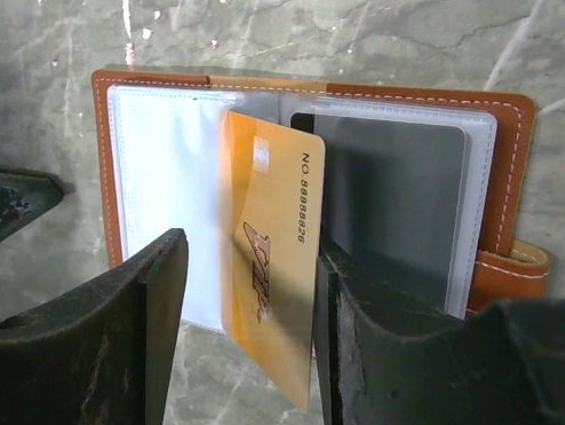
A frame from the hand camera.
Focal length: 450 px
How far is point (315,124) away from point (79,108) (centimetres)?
about 11.5 cm
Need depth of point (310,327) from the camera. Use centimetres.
about 12.0 cm
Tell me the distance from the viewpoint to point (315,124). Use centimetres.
about 13.5 cm
